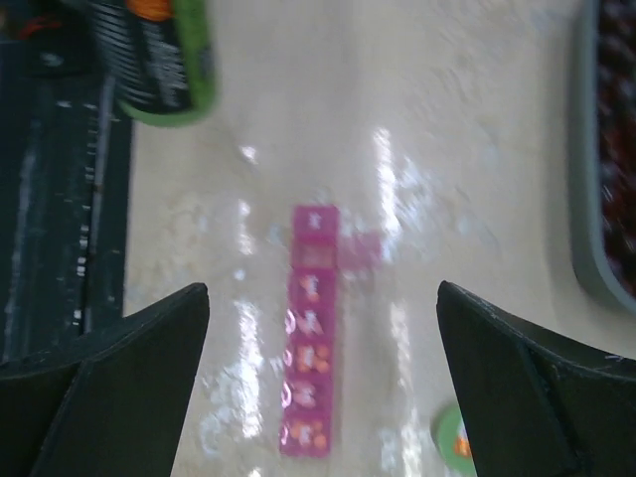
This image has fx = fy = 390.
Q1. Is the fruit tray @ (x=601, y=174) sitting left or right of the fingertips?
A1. right

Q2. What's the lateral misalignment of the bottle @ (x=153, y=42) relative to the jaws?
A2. left 2.6 inches

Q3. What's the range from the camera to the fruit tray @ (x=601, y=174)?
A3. roughly 11.8 inches

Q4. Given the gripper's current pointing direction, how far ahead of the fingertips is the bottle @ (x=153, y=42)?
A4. roughly 3.0 inches

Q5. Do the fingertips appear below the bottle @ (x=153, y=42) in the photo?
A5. yes

